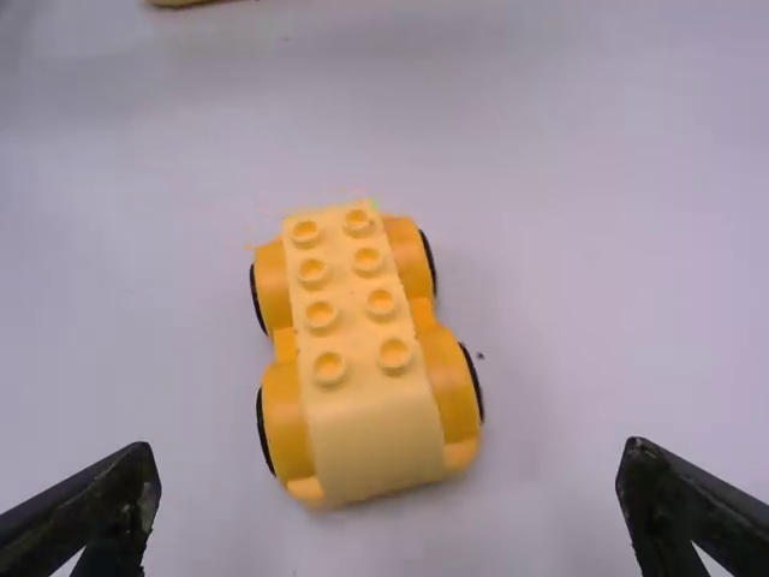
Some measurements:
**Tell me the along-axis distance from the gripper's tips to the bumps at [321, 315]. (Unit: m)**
0.042

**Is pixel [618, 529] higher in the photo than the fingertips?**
no

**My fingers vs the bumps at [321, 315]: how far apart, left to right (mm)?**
18 to the left

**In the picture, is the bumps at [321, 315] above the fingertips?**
yes

